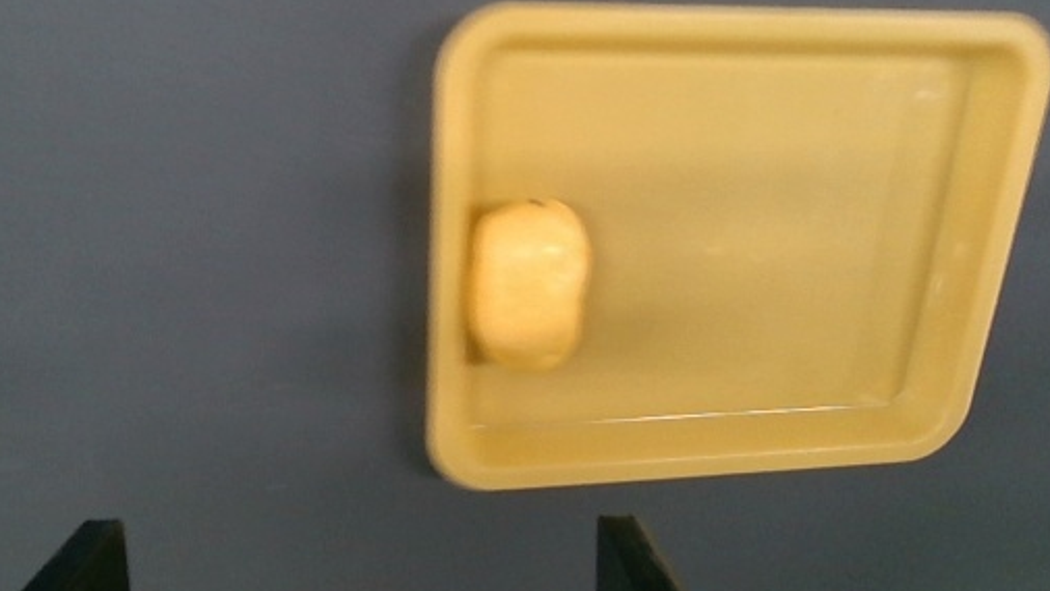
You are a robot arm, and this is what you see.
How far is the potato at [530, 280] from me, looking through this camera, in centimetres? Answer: Roughly 39.1 cm.
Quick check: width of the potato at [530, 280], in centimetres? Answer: Roughly 6.0 cm.
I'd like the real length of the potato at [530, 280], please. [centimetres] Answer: Roughly 8.7 cm.
